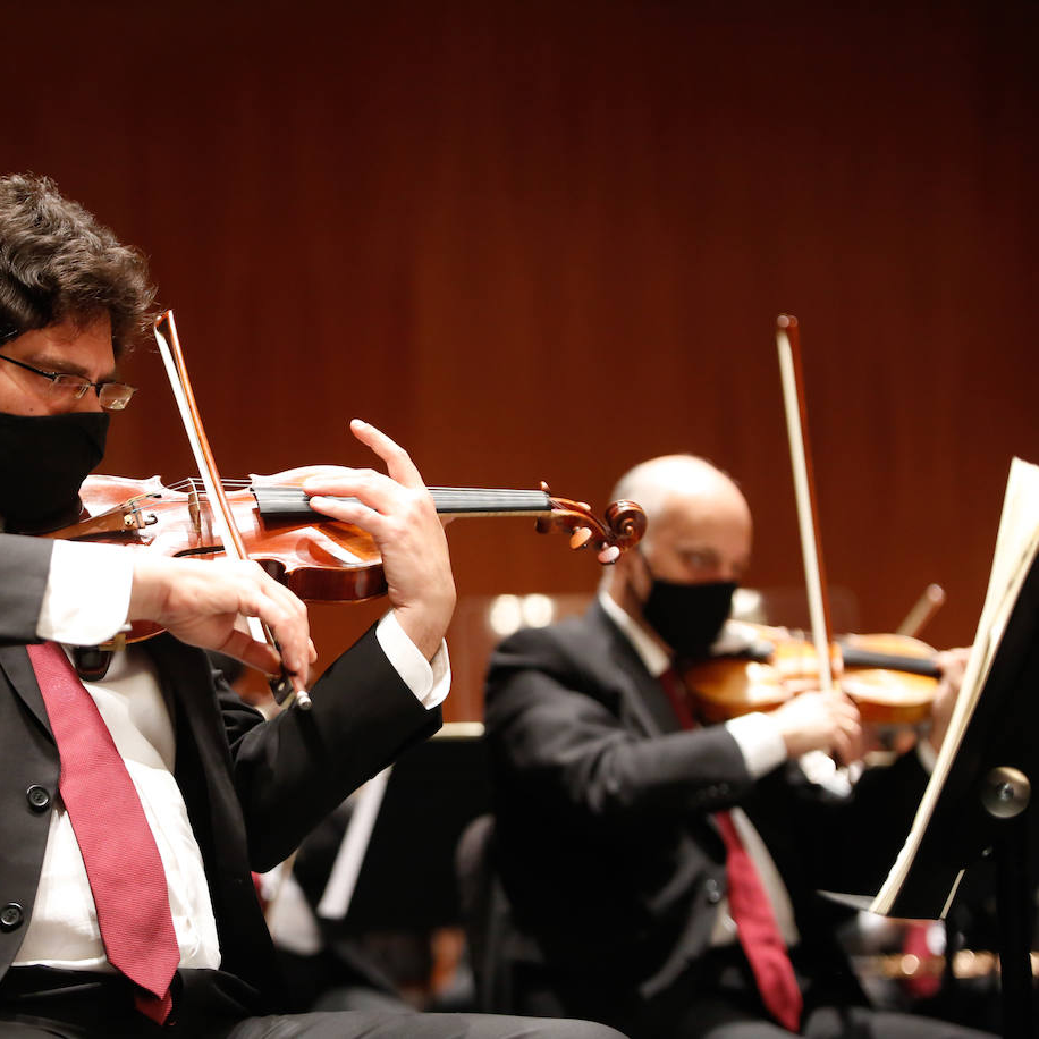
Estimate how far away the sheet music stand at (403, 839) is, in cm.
878.7
